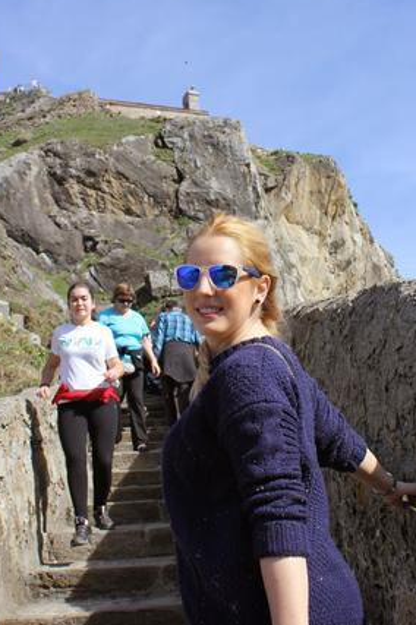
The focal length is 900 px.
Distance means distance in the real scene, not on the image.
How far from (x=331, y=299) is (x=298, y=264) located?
31301 millimetres

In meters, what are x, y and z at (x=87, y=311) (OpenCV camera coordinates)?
(-0.82, -0.01, 6.20)

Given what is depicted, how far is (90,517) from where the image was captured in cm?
691

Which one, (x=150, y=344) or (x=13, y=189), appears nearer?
(x=150, y=344)

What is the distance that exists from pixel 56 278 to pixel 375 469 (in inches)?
955

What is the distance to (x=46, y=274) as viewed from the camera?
26148 millimetres

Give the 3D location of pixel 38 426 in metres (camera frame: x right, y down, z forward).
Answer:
(-1.20, 0.81, 6.51)

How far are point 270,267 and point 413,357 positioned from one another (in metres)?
1.13

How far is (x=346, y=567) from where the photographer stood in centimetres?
188

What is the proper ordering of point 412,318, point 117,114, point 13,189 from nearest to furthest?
point 412,318 < point 13,189 < point 117,114

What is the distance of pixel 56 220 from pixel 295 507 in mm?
27052

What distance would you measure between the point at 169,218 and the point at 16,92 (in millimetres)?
25824

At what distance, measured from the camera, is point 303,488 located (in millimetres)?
1717

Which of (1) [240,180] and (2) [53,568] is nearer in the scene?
(2) [53,568]

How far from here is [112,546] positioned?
238 inches

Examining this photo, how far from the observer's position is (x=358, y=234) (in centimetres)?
4202

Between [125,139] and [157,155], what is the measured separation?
4.37ft

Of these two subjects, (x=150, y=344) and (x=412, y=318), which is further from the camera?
(x=150, y=344)

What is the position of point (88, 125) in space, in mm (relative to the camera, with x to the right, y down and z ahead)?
(-4435, -6972, 33525)

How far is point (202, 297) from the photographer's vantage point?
6.45 ft

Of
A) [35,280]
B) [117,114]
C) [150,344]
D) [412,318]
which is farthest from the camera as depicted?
[117,114]

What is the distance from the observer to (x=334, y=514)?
423 cm

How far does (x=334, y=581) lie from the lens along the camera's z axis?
1.80m
